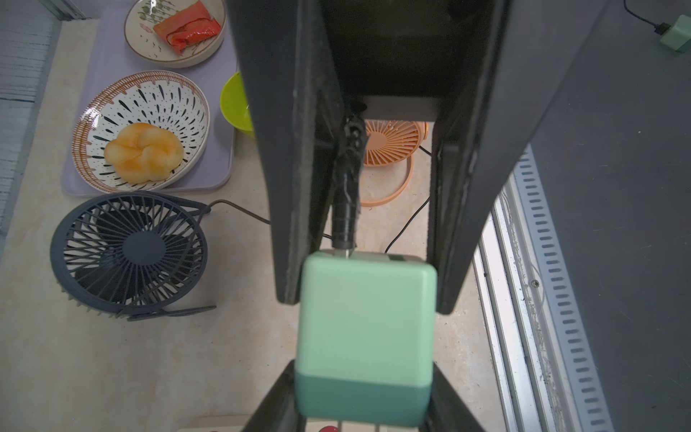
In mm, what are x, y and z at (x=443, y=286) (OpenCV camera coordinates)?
(26, 16, 69)

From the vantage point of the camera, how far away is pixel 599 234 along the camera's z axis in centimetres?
34.8

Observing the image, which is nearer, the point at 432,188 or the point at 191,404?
the point at 432,188

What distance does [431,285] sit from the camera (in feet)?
0.213

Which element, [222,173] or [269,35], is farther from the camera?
[222,173]

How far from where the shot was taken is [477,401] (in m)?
0.302

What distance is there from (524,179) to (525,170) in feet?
0.047

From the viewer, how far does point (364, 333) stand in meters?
0.066

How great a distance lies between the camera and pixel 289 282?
69 millimetres

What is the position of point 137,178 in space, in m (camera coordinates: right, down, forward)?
(-0.306, -0.064, 0.344)

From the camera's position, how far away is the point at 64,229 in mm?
226

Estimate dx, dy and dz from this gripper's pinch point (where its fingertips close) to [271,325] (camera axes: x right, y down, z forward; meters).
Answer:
(-0.109, 0.075, 0.230)

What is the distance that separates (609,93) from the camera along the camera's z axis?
40.6cm

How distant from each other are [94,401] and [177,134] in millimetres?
358

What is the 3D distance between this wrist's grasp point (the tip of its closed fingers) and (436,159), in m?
0.082

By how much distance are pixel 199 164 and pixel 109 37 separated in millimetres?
320

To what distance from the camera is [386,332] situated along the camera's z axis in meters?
0.065

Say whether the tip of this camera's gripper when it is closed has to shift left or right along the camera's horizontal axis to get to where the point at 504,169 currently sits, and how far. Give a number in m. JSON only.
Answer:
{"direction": "right", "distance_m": 0.036}

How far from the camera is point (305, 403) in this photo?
6.9 centimetres

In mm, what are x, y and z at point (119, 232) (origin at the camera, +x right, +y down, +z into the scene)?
(-244, 6, 254)

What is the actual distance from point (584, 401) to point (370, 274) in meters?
0.411

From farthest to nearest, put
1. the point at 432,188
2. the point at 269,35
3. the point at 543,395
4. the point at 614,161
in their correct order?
1. the point at 614,161
2. the point at 543,395
3. the point at 432,188
4. the point at 269,35

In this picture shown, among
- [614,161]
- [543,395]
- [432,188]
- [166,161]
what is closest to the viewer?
[432,188]

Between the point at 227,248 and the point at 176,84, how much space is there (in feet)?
0.855

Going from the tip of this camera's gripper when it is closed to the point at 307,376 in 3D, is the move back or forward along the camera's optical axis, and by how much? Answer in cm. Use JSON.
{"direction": "back", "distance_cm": 2.8}

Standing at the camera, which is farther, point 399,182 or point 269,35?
point 399,182
